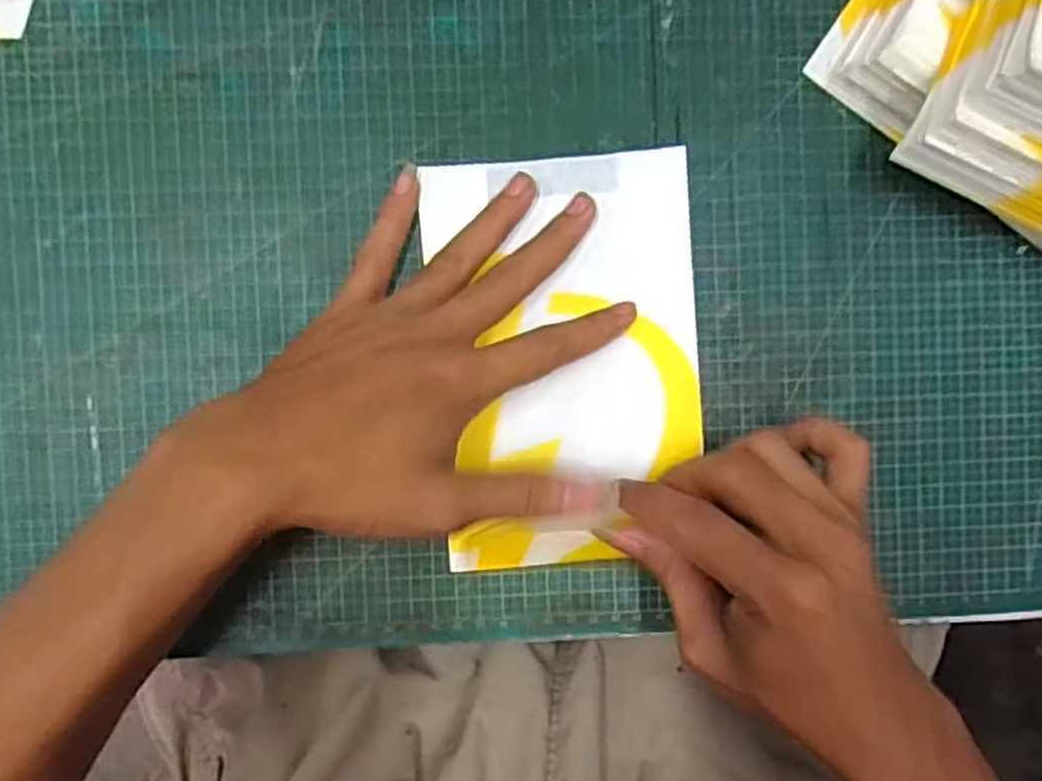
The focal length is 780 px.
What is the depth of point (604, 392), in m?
0.330
